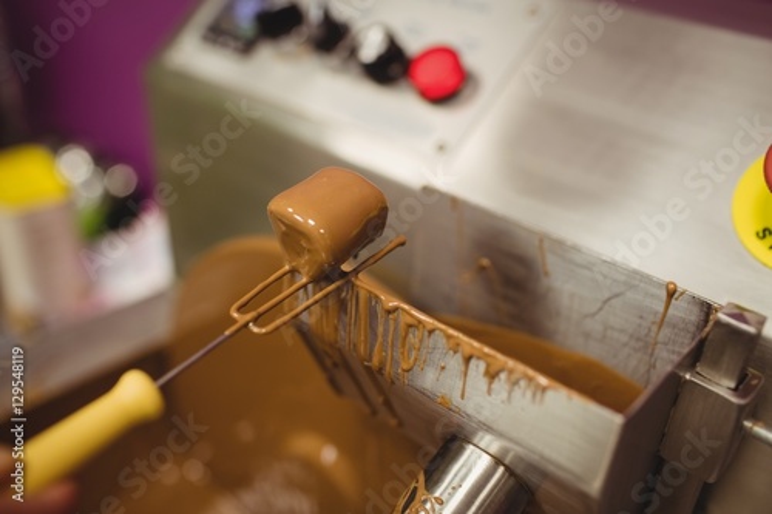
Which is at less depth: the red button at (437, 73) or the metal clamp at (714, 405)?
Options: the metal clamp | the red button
the metal clamp
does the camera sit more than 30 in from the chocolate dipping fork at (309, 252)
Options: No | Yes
No
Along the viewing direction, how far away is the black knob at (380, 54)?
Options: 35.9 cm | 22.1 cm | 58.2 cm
58.2 cm
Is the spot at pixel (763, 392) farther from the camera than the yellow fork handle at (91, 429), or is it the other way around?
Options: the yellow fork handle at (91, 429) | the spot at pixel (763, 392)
the spot at pixel (763, 392)
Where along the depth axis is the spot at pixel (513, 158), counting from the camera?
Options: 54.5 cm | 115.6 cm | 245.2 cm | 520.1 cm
54.5 cm
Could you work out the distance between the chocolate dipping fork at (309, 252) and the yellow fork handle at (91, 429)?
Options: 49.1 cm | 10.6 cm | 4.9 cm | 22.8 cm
10.6 cm
